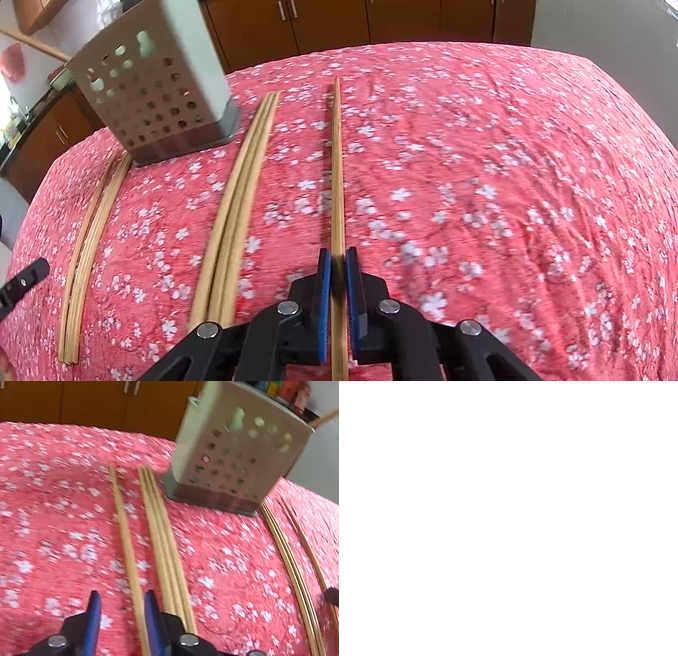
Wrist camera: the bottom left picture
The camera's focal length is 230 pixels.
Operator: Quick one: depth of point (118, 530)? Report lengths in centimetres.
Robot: 19.3 centimetres
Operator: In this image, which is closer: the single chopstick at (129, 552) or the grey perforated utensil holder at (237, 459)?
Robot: the single chopstick
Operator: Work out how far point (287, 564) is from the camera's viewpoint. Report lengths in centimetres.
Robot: 24.6 centimetres
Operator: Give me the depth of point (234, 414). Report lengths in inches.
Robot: 7.4 inches
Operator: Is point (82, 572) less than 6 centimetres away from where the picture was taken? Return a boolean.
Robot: false
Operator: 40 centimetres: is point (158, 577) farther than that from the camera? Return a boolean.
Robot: false
